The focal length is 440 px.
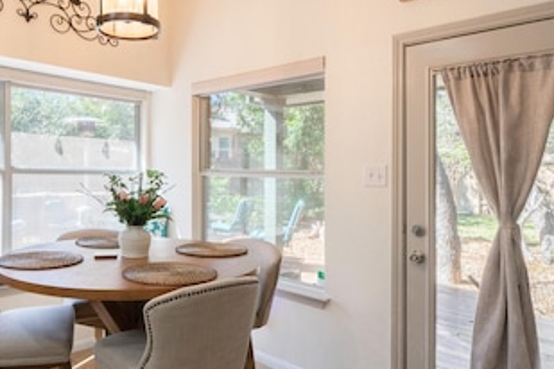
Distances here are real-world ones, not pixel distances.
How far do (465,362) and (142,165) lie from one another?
8.97 feet

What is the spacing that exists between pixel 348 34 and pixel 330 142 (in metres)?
0.63

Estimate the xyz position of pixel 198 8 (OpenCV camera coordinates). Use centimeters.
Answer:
(-65, -141, 339)

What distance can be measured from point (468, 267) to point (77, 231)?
2190mm

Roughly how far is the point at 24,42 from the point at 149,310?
222cm

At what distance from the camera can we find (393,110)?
99.7 inches

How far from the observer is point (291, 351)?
2.97 metres

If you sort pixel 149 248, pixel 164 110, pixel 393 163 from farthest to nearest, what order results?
1. pixel 164 110
2. pixel 393 163
3. pixel 149 248

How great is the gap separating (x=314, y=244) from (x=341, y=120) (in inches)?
32.4

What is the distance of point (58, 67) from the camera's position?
2.79 m

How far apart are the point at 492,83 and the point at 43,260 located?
2.20 metres

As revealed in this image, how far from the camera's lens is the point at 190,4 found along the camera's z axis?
3431 millimetres

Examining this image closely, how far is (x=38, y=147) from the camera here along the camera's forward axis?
299cm

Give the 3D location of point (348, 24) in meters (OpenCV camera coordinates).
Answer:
(0.38, -0.94, 2.67)

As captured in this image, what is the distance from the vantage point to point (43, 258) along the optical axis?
5.90 feet

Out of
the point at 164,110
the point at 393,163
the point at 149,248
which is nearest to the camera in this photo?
the point at 149,248

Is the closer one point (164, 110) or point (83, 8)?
point (83, 8)

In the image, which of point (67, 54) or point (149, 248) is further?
point (67, 54)

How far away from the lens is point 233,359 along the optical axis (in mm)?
1518

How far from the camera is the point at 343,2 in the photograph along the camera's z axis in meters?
2.69

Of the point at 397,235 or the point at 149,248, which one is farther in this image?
the point at 397,235

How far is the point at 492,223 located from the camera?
7.57ft

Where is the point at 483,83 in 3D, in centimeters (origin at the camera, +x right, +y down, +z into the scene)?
(92, -48, 229)
